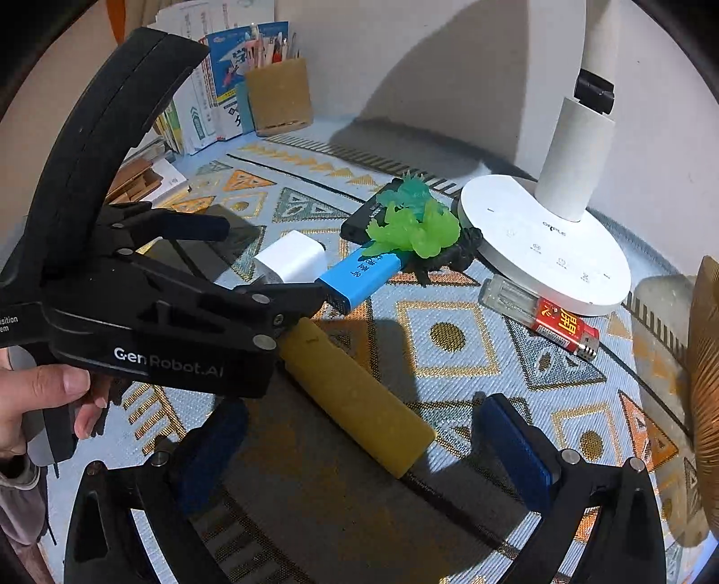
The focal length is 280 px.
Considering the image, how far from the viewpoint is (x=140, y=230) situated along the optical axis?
10.8 cm

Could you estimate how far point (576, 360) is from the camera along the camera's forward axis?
120 mm

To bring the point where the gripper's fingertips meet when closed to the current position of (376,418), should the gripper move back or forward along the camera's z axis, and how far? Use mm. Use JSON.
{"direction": "back", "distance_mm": 31}

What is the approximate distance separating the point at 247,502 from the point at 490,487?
99mm

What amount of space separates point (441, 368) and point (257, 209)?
185mm

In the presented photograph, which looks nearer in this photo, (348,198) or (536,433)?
(536,433)

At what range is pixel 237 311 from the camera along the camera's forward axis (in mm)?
90

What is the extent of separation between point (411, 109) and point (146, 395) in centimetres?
39.1

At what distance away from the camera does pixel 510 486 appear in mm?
88

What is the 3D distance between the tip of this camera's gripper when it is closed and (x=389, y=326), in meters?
0.035

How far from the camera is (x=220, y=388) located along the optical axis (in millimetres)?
73

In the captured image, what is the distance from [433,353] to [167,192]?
0.301 meters

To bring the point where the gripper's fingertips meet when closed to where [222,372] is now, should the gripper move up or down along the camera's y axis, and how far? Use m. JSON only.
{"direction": "up", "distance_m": 0.021}

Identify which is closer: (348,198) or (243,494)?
(243,494)

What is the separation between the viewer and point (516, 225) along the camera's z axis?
0.531ft

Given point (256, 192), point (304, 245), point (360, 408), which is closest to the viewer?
point (360, 408)

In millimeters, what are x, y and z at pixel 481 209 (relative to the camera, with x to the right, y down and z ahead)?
(84, -77, 172)

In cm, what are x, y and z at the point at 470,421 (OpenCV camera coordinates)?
(4.6, 4.5, 10.7)

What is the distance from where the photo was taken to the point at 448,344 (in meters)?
0.129

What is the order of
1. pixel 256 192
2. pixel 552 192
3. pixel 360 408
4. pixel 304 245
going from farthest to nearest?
1. pixel 256 192
2. pixel 552 192
3. pixel 304 245
4. pixel 360 408

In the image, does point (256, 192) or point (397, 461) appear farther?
point (256, 192)

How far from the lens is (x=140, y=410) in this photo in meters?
0.105

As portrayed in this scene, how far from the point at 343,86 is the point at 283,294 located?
0.388 metres

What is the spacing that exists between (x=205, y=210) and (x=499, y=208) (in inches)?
9.76

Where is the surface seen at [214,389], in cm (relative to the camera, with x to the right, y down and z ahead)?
(-4.5, 2.1, 7.2)

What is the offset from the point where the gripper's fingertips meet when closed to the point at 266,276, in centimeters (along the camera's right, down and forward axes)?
(-5.0, -5.7, 0.4)

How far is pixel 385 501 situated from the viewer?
89mm
